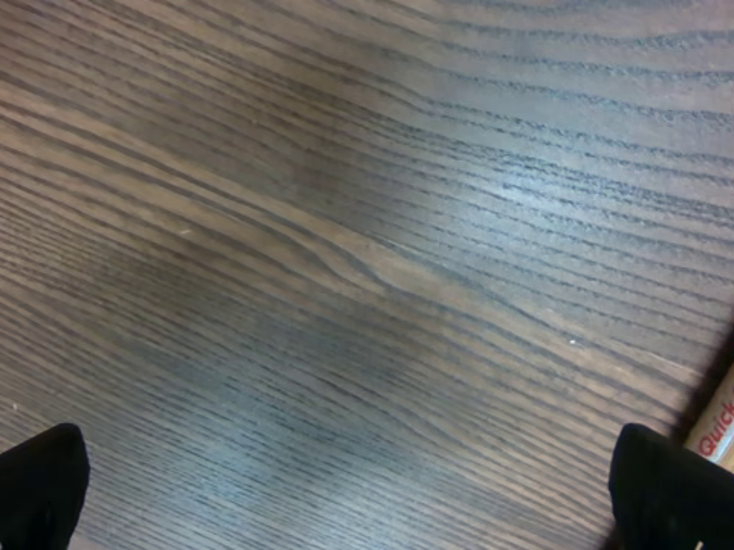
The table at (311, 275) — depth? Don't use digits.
eighteen centimetres
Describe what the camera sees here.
The view is mostly a brown wood-grain surface with dark streaks and a soft patch of reflected light toward the upper right. Two black gripper tips show at the lower corners. A tan item with printed lettering is partly visible at the right edge, cut off by the frame.
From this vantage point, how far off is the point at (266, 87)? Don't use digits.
seventeen centimetres
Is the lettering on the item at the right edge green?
No, the lettering on that item is red.
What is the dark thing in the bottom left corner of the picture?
It looks like one of the black fingers of the gripper.
